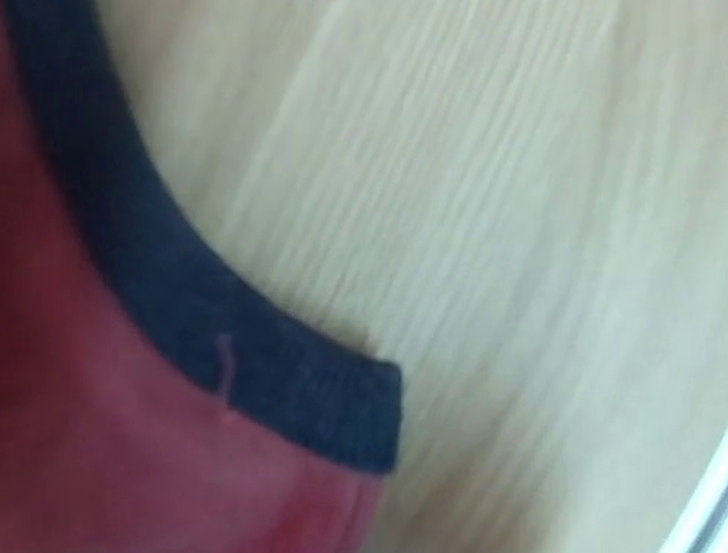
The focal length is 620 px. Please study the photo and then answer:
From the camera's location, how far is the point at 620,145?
9.3 centimetres

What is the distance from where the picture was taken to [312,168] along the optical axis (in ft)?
0.296

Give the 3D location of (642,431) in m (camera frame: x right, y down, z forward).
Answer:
(0.051, 0.026, 0.099)

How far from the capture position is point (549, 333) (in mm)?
96

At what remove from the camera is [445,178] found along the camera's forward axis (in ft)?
0.301

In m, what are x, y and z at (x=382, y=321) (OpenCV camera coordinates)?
(0.003, 0.007, 0.094)

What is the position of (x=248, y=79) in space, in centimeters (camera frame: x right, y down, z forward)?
(-1.7, -3.0, 8.8)

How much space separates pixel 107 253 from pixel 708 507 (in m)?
0.122

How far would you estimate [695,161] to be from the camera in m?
0.094

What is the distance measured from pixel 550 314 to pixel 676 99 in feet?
0.148

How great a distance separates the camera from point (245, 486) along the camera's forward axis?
8.9 centimetres

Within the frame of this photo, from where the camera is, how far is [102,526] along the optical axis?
0.290 ft

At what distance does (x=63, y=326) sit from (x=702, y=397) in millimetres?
112

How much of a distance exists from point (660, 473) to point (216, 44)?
107 millimetres

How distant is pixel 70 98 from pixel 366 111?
45mm

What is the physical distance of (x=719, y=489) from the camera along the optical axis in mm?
103

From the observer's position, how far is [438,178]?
0.301ft

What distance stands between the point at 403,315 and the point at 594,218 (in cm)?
3.5
